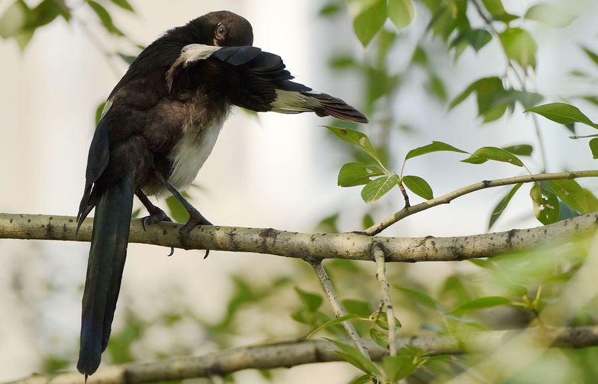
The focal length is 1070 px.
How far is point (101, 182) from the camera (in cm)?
94.4
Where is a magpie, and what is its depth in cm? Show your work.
Location: (173, 141)
Edge pixels: (77, 367), (250, 24)
Span in pixels = √((250 − 77)² + (367 − 24)²) = 384 px
Physical span ≈ 36.0 cm
Distance = focal length × physical span / span in pixels = 1070 × 36.0 / 384 = 100.3 cm
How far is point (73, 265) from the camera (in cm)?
132.1
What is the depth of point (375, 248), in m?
0.767
